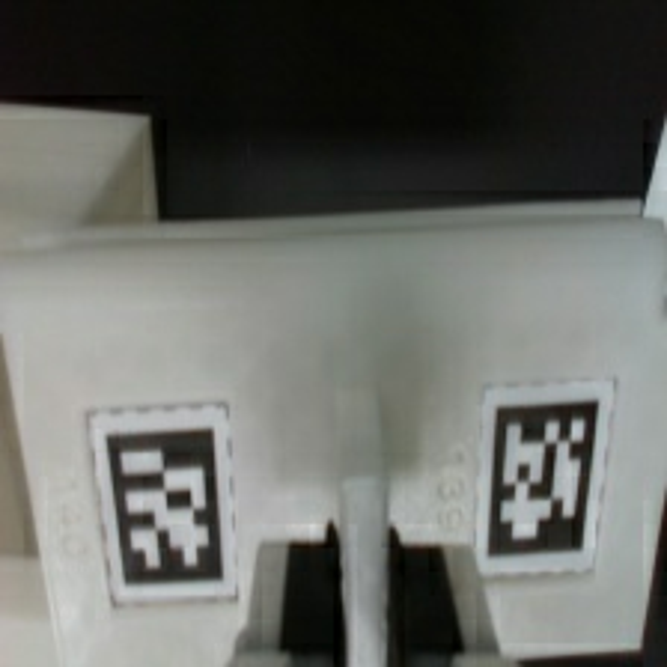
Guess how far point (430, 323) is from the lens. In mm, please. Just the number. 83
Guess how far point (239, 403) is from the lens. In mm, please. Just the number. 85
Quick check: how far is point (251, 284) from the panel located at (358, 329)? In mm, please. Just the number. 19
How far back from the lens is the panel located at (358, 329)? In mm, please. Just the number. 83
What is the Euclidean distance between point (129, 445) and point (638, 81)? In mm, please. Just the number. 154
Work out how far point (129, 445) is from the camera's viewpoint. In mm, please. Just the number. 86
